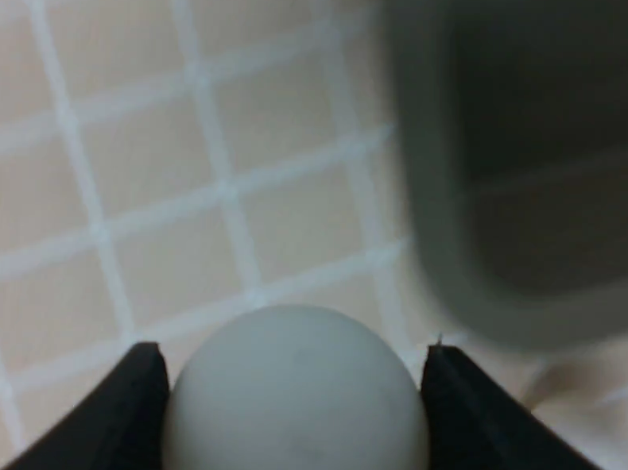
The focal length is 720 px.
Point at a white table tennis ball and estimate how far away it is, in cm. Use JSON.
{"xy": [296, 417], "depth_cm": 9.8}
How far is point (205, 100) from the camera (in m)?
0.253
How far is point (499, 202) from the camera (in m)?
0.250
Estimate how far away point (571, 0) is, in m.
0.258
